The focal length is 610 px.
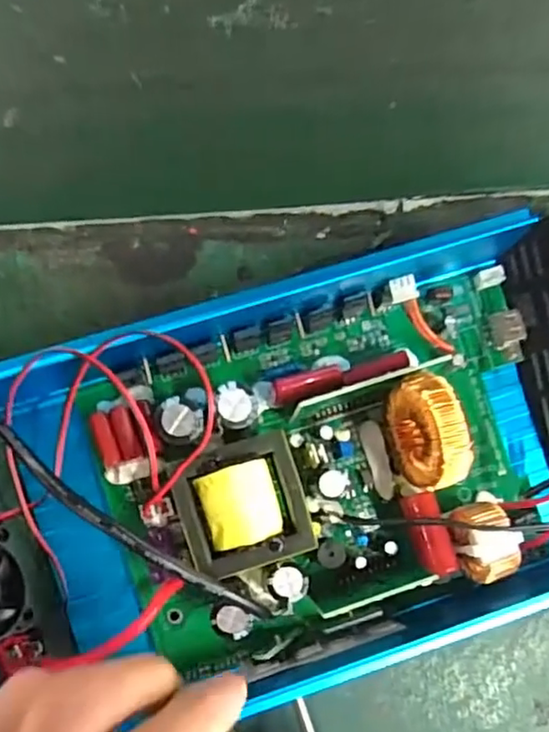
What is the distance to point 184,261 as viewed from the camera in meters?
0.277

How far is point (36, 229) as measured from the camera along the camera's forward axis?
276 mm

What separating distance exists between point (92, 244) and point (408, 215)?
0.142 m

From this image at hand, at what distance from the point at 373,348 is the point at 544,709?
0.182m

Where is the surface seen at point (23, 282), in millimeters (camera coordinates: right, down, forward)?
(-107, -33, 266)

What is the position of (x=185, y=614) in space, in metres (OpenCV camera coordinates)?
(-0.036, 0.101, 0.230)

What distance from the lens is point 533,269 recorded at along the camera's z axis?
0.937 feet

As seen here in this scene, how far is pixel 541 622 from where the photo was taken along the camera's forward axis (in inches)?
10.37

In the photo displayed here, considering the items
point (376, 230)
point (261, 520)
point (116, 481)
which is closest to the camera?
point (261, 520)

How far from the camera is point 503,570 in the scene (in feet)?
0.728

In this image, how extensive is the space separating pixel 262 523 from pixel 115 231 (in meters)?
0.149

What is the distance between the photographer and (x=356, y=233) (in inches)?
11.53

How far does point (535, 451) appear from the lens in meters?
0.268

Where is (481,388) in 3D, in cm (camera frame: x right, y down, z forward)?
(8.8, 1.1, 26.3)

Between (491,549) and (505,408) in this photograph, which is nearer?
(491,549)

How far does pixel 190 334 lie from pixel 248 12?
0.558 feet

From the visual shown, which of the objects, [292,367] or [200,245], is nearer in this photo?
[292,367]

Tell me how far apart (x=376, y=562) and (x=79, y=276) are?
0.174 metres

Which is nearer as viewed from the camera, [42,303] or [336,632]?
[336,632]

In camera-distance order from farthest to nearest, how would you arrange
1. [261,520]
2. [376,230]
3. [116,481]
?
[376,230], [116,481], [261,520]

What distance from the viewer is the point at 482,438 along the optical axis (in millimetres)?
259

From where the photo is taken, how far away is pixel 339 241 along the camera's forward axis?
0.292 metres

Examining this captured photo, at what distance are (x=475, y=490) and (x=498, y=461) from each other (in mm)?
16
